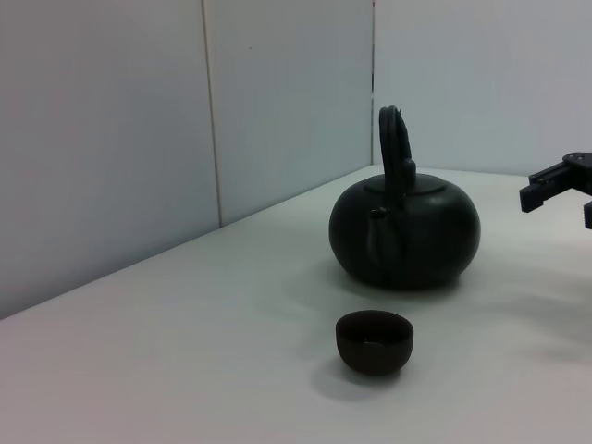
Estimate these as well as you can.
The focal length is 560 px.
Report the point-to-point distance between pixel (45, 417) and the teapot located at (404, 232). Use centimeters. No need to be exact.
29
Where along the depth axis is the teapot located at (404, 232), counting from the camera in centimeters? No need to be exact.
45
Based on this photo, what's the distance between pixel (486, 80) and pixel (404, 267) in centimeters? No need to be exact.
52
What's the depth to pixel (45, 417) in centimeters? No need to be exact.
34
Does pixel (136, 64) appear deeper in the image than pixel (404, 267)? (yes/no)
Yes
Give me the range from the camera to pixel (244, 401). Use centimeters. No need to be exact.
35
